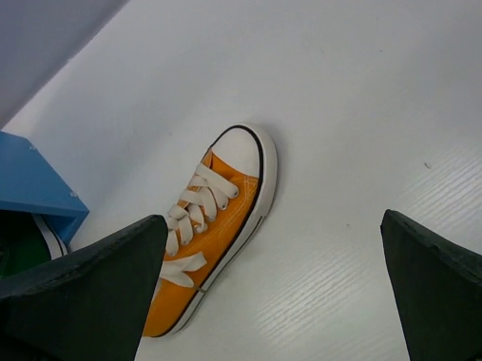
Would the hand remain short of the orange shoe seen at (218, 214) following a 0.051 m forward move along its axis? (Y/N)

Y

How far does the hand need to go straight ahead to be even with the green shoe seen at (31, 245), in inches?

Estimated 5.7 in.

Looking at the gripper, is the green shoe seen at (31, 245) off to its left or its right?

left

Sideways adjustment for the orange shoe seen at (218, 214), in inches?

It's 2.4 in to the left.

